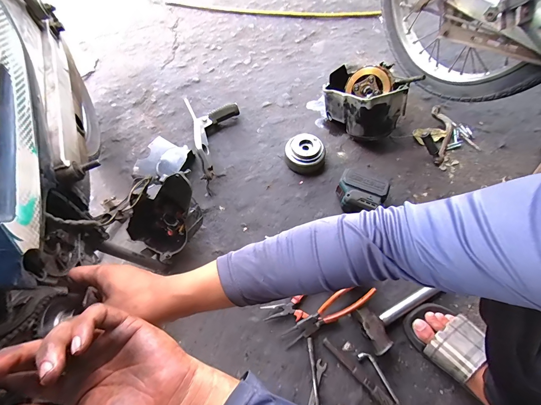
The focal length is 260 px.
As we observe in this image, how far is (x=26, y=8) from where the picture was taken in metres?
0.470

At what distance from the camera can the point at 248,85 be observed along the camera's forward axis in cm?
89.5

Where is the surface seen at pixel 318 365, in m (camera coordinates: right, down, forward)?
(0.095, 0.325, 0.527)

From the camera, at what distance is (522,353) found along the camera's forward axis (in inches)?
10.40

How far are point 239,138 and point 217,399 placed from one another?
67.6 centimetres

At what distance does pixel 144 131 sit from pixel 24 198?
636 mm

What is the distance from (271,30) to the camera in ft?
3.361

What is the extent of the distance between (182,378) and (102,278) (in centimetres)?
14.2

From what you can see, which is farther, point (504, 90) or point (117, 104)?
point (117, 104)

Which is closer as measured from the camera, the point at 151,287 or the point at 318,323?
the point at 151,287

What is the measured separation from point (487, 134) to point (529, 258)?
77.9 cm

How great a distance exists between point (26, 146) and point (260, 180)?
1.648 ft

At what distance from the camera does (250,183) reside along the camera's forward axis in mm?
716

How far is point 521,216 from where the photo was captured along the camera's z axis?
195mm

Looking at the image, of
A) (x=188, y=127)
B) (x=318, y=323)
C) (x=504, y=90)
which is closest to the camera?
(x=318, y=323)

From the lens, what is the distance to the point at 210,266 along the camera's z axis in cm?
29.3

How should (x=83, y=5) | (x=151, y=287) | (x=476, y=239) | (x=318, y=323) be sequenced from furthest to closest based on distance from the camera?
(x=83, y=5), (x=318, y=323), (x=151, y=287), (x=476, y=239)

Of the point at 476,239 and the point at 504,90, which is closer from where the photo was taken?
the point at 476,239

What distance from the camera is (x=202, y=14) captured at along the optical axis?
1.095 meters

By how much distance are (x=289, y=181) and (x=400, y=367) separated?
0.478 meters

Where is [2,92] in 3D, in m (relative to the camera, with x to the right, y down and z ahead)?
(-0.252, -0.103, 0.249)

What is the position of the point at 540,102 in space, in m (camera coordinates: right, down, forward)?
(0.853, -0.318, 0.838)

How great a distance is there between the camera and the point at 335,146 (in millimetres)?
760
